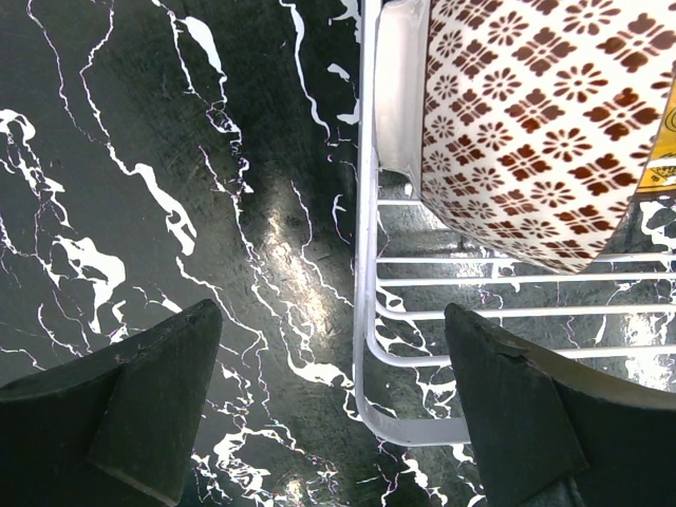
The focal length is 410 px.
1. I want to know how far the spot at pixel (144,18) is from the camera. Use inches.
About 7.3 inches
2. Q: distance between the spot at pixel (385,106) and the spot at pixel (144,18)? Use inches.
About 5.6 inches
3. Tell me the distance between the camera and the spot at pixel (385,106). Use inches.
About 4.5 inches
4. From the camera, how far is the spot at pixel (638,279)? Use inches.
About 9.6 inches
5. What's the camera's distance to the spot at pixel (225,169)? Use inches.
About 8.3 inches
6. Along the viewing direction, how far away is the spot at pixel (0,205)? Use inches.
About 8.3 inches
